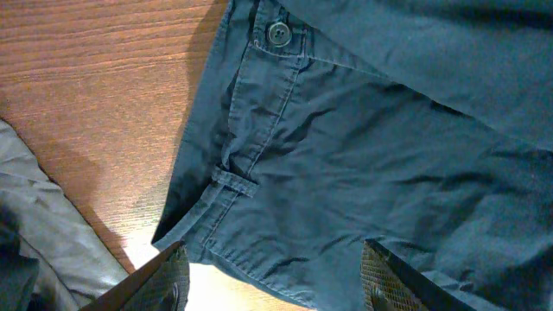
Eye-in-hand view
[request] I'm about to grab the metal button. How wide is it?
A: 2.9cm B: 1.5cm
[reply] B
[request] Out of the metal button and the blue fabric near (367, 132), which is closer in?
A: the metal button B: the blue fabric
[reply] A
